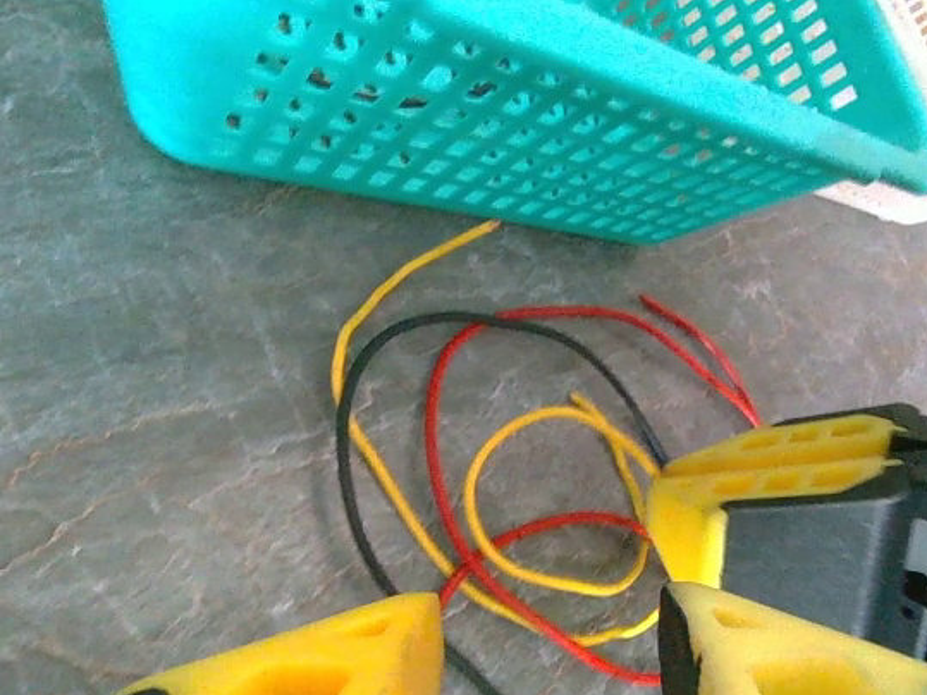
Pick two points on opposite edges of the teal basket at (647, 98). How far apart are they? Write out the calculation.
Real span ≈ 23.9 cm
Edge pixels: (128, 99), (920, 99)
Span in the image = 920 - 128 = 792 px
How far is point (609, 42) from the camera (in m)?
0.127
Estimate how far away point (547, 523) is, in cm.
20.3
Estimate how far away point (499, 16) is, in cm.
11.1
